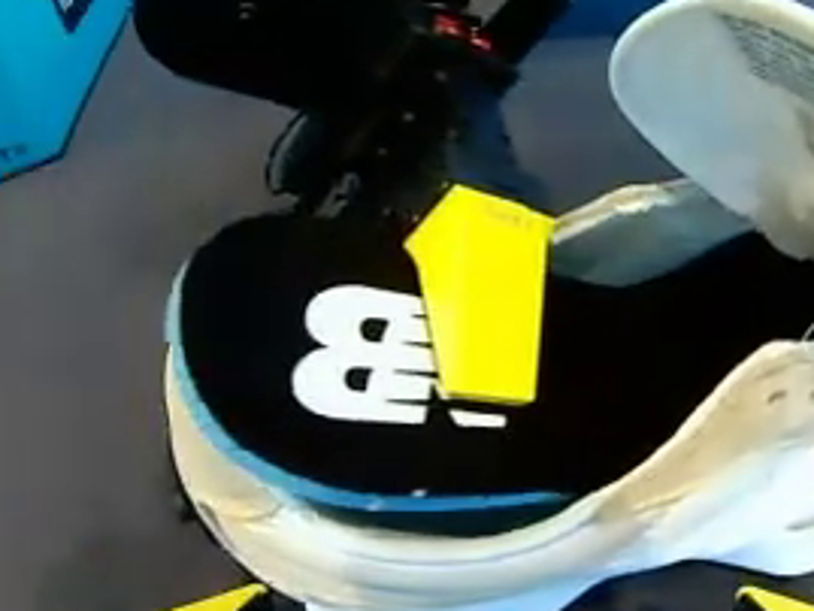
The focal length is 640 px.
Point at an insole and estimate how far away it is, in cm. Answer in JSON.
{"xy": [307, 340], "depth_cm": 10.7}
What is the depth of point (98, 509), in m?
0.206
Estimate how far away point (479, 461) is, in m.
0.115
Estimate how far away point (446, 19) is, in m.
0.145
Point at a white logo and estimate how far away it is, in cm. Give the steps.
Pixel: (361, 379)
Opposite edges: (321, 350), (433, 359)
Span in pixels = sqrt((433 - 321)^2 + (359 - 350)^2) = 112 px
Real span: about 2.1 cm
Distance from the camera = focal length * real span / span in pixels = 640 * 2.1 / 112 = 12.0 cm
